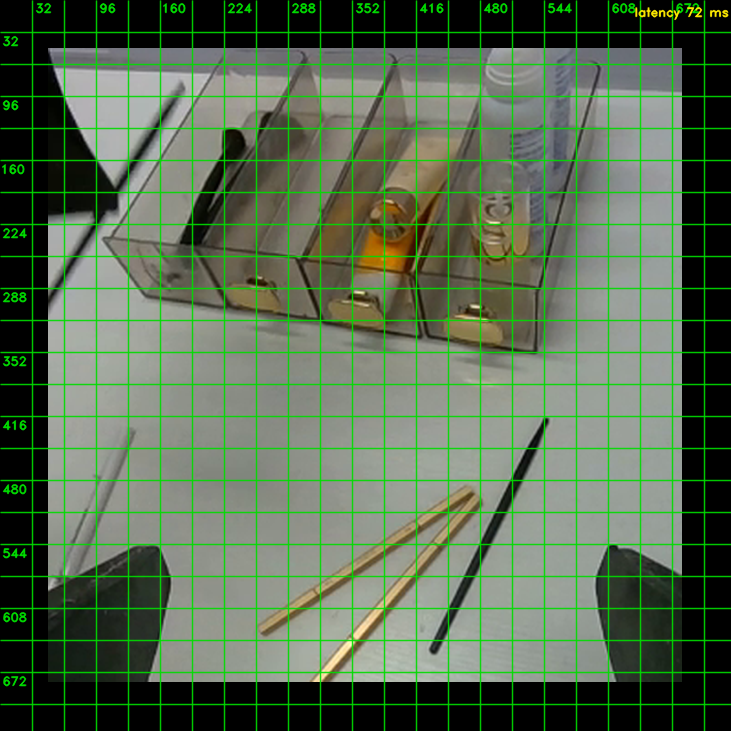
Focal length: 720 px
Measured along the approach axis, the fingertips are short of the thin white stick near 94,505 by 21 centimeters.
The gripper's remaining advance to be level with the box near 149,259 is 37 centimeters.
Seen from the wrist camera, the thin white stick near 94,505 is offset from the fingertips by 19 centimeters left.
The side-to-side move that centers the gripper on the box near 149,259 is 17 centimeters left.
